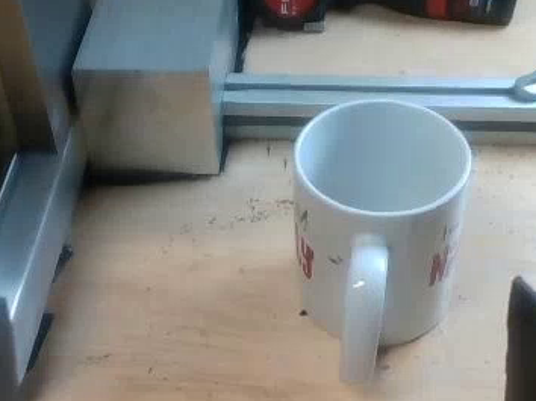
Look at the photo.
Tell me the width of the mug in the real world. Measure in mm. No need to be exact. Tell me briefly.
74 millimetres
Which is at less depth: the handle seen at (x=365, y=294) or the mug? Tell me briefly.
The nearer one is the handle.
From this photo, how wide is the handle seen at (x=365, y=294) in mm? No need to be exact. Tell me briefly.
Around 17 millimetres across.
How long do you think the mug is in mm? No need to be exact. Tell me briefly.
My estimate is 119 millimetres.
